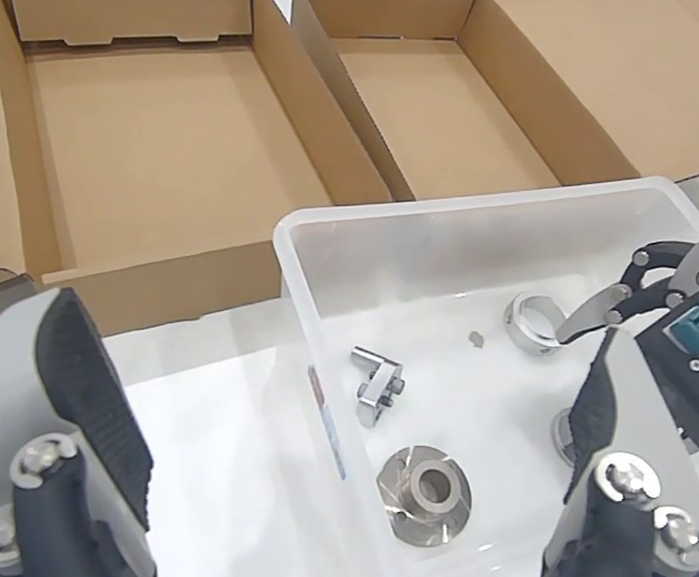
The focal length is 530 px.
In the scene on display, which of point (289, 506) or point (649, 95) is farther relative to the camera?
point (649, 95)

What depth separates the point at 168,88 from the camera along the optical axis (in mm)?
460

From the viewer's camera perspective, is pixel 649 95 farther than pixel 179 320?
Yes

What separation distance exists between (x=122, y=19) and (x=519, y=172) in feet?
1.26

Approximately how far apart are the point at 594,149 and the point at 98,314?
41.8 centimetres

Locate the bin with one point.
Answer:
(304, 243)

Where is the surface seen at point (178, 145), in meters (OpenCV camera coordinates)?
(-0.139, -0.117, 0.427)

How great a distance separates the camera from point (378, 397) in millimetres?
326

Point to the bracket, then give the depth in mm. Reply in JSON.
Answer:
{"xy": [380, 383], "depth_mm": 331}

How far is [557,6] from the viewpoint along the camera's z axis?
0.56 meters

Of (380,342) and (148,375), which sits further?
(380,342)

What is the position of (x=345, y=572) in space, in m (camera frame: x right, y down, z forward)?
(-0.002, 0.154, 0.279)

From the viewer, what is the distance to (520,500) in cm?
32.5

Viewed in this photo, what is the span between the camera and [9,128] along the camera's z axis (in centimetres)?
31.7

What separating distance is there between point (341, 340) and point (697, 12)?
0.54m

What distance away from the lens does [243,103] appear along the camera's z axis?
471 millimetres

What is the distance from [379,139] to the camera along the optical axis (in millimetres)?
386

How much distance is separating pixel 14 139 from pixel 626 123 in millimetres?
474

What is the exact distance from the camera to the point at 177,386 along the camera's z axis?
316mm
